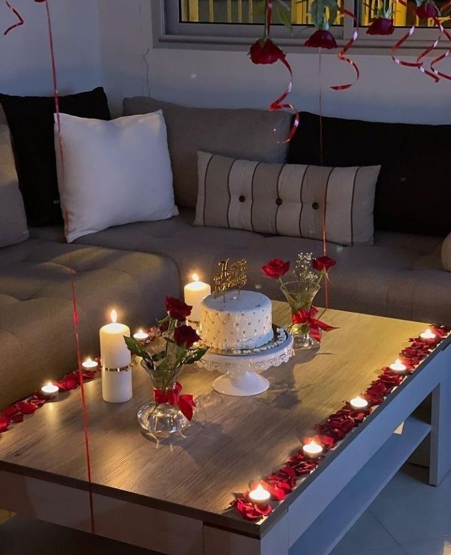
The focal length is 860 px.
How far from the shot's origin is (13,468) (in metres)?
1.65

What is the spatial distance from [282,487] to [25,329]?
956 mm

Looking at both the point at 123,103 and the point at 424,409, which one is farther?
the point at 123,103

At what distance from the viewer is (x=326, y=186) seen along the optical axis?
2.95 meters

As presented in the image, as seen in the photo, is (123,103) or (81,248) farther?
(123,103)

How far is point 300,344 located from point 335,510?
468mm

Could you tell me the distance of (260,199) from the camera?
10.1 feet

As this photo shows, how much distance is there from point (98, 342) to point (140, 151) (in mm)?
993

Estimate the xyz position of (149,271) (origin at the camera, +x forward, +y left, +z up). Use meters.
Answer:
(2.72, 0.24, 0.02)

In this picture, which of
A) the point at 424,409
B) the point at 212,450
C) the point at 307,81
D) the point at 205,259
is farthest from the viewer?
the point at 307,81

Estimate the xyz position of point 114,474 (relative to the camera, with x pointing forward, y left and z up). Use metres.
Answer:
(1.60, 0.21, -0.37)

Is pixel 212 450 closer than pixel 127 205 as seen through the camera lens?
Yes

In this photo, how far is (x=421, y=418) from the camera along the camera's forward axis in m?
2.33

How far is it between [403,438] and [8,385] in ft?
3.29

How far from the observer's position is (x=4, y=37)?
3.32m

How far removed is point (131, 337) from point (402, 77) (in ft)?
6.16

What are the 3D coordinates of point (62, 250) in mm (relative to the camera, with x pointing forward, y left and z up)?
(2910, 549, 92)

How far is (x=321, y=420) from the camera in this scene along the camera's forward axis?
1.81 m

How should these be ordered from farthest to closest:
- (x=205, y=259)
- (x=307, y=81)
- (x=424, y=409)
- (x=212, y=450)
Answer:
(x=307, y=81)
(x=205, y=259)
(x=424, y=409)
(x=212, y=450)

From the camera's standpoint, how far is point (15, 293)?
8.17 ft

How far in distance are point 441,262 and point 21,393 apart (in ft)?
4.42

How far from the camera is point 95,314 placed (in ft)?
8.00

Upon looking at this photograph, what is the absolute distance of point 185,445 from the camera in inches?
67.1
